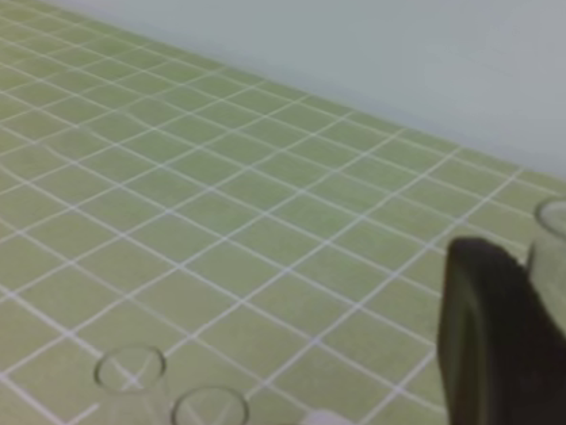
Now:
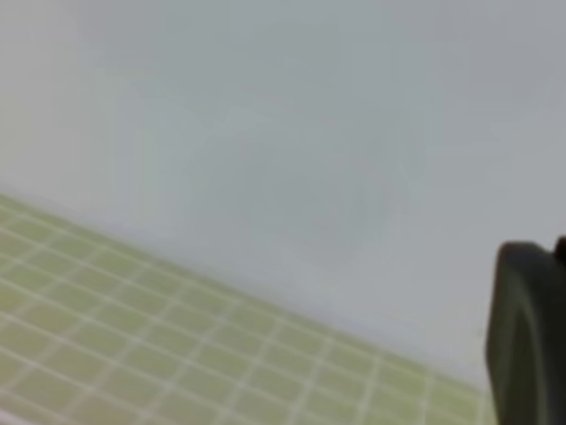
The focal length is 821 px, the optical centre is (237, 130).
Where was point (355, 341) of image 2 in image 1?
out of view
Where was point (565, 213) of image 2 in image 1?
out of view
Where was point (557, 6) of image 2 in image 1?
out of view
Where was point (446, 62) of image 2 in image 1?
out of view
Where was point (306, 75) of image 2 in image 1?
out of view
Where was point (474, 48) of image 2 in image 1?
out of view
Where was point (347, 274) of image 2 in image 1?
out of view
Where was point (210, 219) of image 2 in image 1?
out of view
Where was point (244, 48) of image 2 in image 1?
out of view
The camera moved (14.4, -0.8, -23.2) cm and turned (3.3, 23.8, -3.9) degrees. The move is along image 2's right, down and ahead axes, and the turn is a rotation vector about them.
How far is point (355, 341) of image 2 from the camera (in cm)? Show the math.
In image 1: out of view, so can't triangulate
Depth ≈ 75.1 cm
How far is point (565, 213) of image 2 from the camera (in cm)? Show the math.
In image 1: out of view, so can't triangulate
Depth ≈ 63.7 cm
